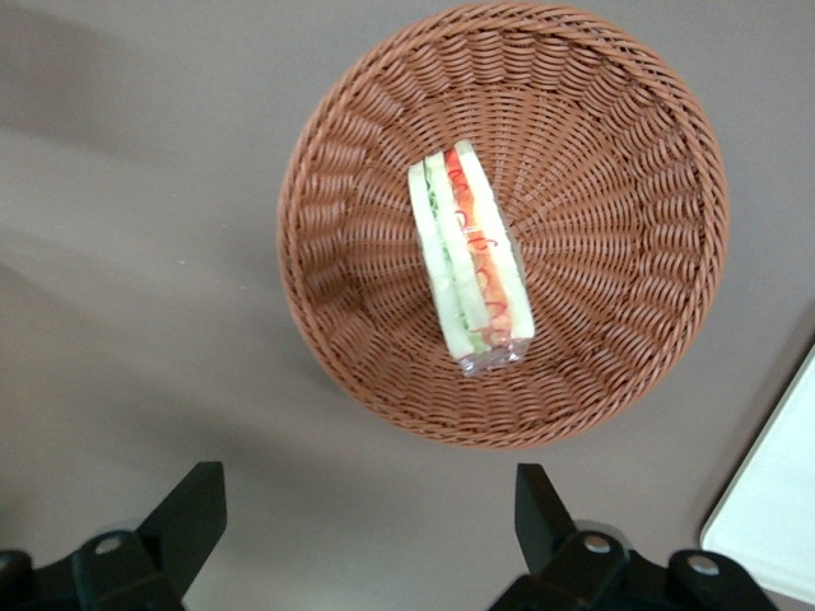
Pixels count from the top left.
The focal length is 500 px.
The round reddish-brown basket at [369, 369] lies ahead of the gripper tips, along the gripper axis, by 204 mm.
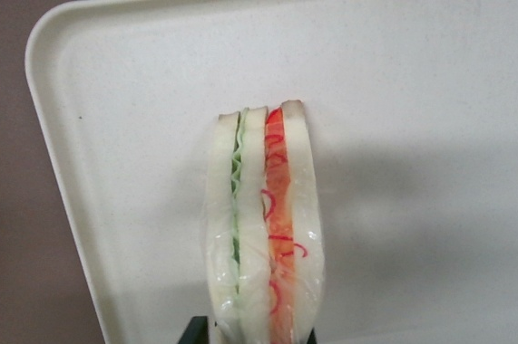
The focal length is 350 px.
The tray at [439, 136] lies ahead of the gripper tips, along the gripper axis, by 46 mm.
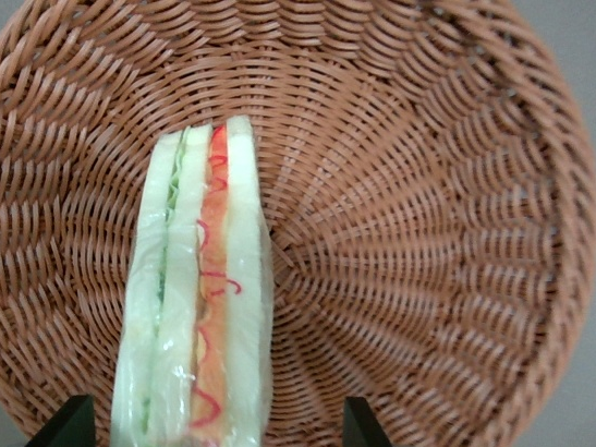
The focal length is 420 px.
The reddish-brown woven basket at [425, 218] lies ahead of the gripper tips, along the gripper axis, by 67 mm.
